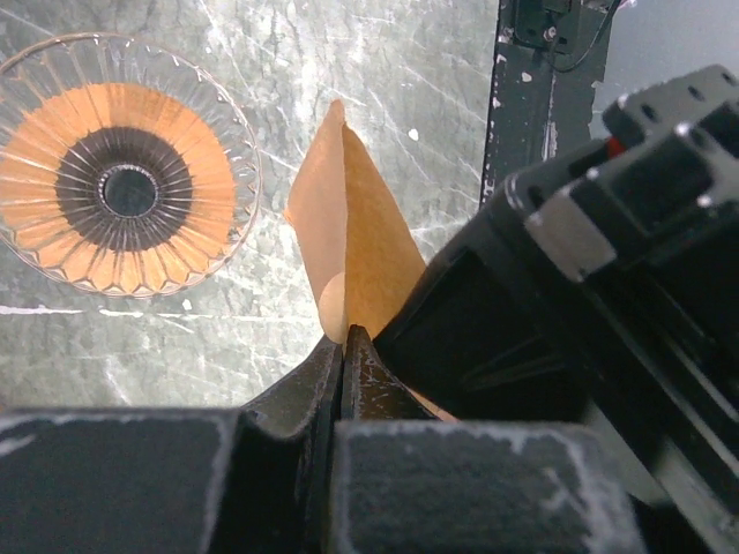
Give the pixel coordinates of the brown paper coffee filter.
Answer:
(352, 231)

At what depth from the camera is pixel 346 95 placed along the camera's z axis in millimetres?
385

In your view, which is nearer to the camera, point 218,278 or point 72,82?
point 72,82

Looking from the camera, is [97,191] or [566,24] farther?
[566,24]

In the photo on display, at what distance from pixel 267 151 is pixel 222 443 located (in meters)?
0.366

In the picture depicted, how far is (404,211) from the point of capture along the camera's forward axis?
40.9 cm

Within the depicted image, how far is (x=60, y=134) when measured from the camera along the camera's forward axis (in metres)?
0.186

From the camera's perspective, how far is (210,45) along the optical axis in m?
0.352

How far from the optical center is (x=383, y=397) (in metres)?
0.087

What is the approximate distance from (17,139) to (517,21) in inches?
16.31

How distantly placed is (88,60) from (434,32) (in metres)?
0.317

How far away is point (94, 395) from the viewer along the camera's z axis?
353mm

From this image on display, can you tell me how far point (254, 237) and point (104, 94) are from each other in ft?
0.614

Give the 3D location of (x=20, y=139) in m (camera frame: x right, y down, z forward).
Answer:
(-0.129, -0.052, 0.166)

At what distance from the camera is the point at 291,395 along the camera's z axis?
3.42 inches

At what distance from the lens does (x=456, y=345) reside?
4.25 inches

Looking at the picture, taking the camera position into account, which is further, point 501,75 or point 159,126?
point 501,75

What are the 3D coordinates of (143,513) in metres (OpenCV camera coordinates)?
(-0.014, 0.015, 0.029)
